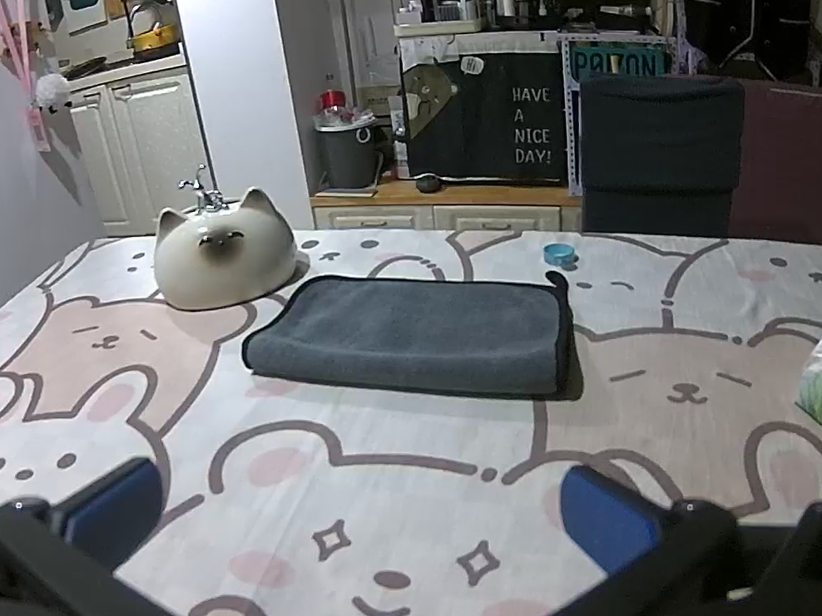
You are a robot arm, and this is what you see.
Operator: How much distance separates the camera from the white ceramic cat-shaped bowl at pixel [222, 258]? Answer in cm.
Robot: Looks like 70.1 centimeters.
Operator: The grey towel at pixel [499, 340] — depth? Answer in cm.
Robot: Estimated at 57.1 centimeters.
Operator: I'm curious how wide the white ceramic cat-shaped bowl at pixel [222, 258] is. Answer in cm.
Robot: Maybe 11.4 centimeters.
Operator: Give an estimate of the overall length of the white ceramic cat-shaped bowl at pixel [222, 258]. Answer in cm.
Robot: I'd say 17.4 centimeters.
